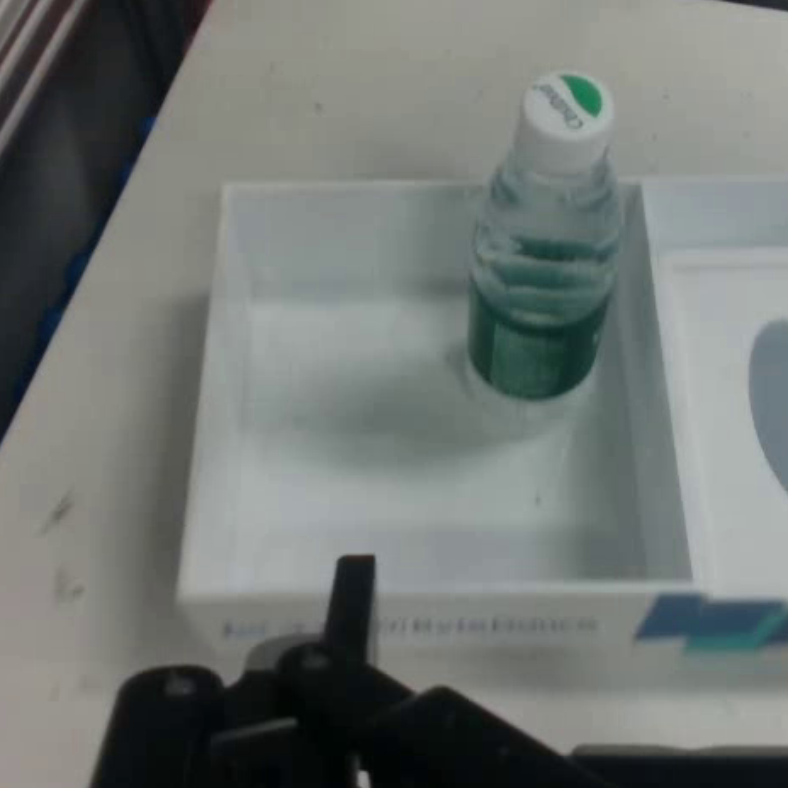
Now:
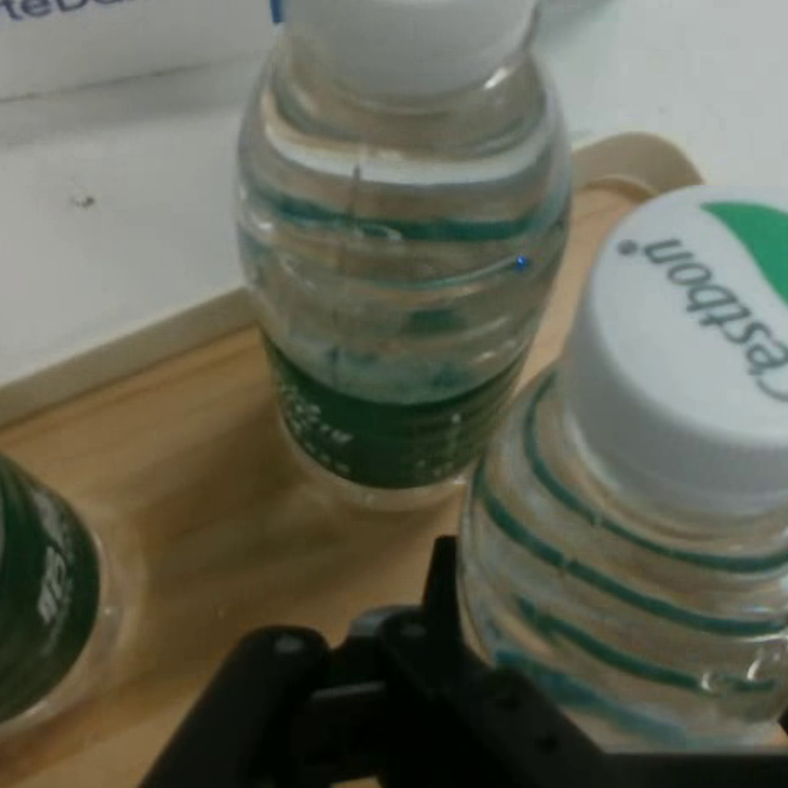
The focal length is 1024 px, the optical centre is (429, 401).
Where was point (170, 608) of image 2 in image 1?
out of view
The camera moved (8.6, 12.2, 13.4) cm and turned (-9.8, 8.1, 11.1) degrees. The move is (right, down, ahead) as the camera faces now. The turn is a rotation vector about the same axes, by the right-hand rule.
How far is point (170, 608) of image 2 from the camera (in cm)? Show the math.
Same point in image 1: out of view, so can't triangulate
Estimated depth ≈ 27.4 cm
